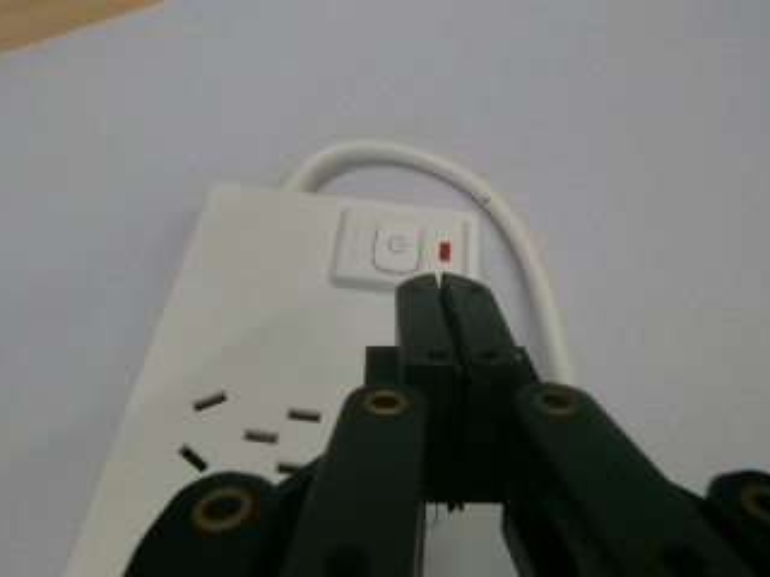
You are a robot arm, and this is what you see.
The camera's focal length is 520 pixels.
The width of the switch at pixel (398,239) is 0.013m.
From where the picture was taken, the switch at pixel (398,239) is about 0.153m away.
